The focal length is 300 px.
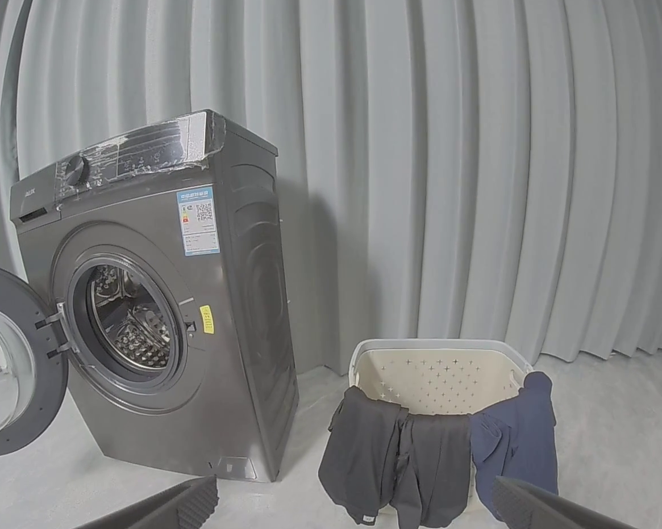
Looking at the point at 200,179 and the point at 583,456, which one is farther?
the point at 583,456

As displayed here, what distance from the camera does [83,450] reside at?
2.335ft

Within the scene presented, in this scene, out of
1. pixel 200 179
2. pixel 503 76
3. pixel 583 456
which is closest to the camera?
pixel 200 179

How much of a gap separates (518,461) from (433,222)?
0.817 meters

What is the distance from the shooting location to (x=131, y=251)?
0.518m

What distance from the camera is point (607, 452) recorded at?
0.560 metres

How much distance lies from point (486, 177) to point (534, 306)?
1.761 feet

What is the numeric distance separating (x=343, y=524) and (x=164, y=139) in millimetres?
852

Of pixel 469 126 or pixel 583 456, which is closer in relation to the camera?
pixel 583 456

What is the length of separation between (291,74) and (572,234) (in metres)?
1.207

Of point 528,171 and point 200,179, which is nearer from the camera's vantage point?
point 200,179

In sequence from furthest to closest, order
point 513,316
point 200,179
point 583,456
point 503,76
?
point 513,316
point 503,76
point 583,456
point 200,179

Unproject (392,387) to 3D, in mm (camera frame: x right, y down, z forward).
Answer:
(157, 309, 695)

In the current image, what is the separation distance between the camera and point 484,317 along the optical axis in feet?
3.485

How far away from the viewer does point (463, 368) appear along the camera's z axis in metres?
0.661

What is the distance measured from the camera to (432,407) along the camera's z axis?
692 mm

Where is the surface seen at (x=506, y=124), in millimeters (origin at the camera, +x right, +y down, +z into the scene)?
(586, -512, 915)

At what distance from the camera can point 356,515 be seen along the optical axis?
16.43 inches

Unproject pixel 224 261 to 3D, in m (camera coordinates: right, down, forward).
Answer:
(-0.183, -0.008, 0.504)

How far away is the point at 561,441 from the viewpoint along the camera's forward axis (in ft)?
2.129

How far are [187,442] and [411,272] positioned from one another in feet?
2.846

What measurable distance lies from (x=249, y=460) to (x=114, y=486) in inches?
18.25

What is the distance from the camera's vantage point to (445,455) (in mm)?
407
